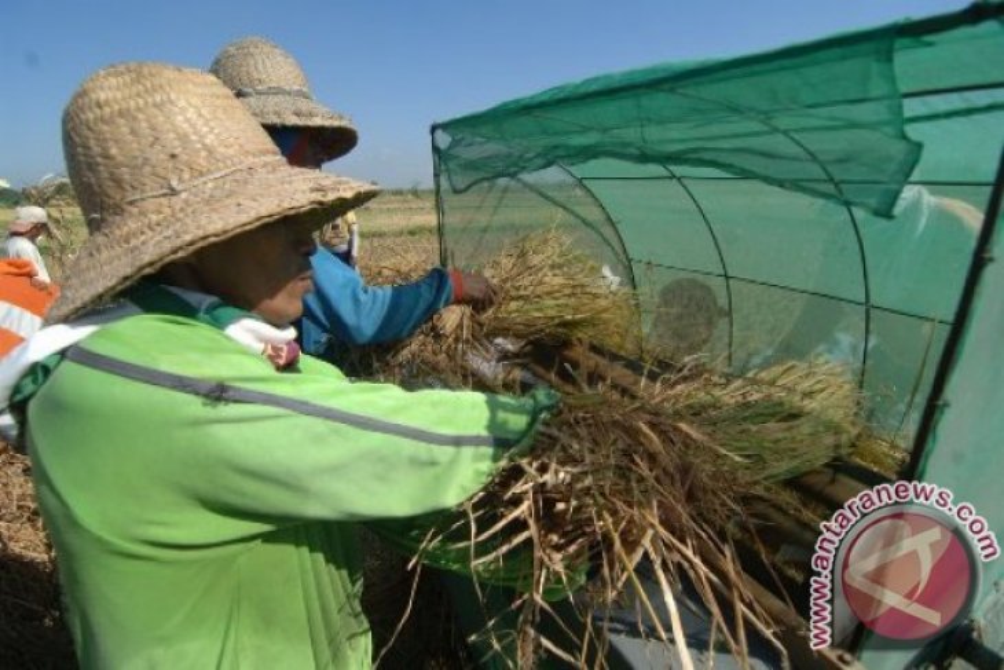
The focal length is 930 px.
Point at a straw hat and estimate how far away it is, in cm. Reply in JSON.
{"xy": [173, 176], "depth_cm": 92.3}
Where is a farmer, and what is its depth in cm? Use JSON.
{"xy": [312, 150], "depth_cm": 190.3}
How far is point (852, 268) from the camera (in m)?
2.12
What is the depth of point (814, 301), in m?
2.24
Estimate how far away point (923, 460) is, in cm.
97.8
